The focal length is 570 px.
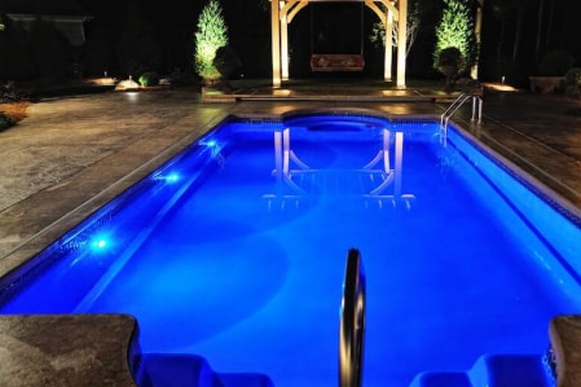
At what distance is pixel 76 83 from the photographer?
21.3 m

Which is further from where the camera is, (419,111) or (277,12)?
(277,12)

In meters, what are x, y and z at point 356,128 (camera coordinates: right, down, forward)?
(1.51, -1.48, 12.85)

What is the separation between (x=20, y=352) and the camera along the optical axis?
3.17 meters

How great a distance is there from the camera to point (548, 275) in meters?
5.28

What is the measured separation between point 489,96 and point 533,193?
10542mm

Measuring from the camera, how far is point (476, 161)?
355 inches

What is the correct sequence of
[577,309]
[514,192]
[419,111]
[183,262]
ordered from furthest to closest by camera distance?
[419,111] → [514,192] → [183,262] → [577,309]

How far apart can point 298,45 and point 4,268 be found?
21123mm

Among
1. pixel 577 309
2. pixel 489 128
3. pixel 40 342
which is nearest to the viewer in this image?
pixel 40 342

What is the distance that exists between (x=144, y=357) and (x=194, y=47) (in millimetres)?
20579

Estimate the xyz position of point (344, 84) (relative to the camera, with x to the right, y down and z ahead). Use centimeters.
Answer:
(184, -366, 1899)

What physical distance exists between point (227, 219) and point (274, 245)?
110 centimetres

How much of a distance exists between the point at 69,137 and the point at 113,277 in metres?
5.39

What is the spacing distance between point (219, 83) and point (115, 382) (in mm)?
14080

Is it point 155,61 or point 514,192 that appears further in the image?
point 155,61

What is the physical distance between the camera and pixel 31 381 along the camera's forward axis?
2.88m

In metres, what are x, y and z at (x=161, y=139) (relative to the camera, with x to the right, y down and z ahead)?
(-2.14, -0.91, 9.67)

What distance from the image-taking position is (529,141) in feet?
29.2

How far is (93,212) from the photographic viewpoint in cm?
558

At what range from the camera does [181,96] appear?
17054 millimetres

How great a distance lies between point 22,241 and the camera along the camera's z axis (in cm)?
481

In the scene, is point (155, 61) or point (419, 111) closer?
point (419, 111)
